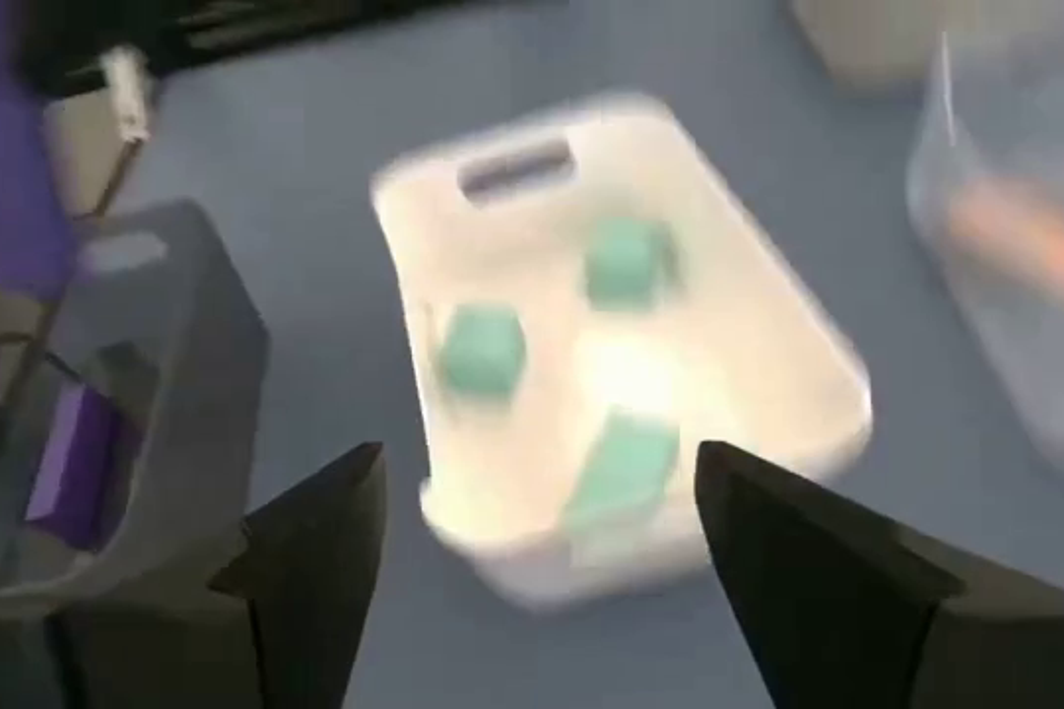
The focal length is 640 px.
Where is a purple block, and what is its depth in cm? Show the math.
Location: (66, 501)
Edges: (59, 537), (99, 394)
Apparent size = √((99 − 59)² + (537 − 394)²) = 148 px
Actual size ≈ 7.2 cm
Depth = focal length × actual size ÷ apparent size = 640 × 7.2 ÷ 148 = 31.1 cm
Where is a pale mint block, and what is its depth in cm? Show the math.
Location: (485, 343)
Edges: (477, 395), (490, 304)
Apparent size = √((490 − 477)² + (395 − 304)²) = 92 px
Actual size ≈ 4.2 cm
Depth = focal length × actual size ÷ apparent size = 640 × 4.2 ÷ 92 = 29.2 cm
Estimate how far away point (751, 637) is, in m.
0.089
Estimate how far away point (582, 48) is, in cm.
47.9
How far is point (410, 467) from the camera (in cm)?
28.3
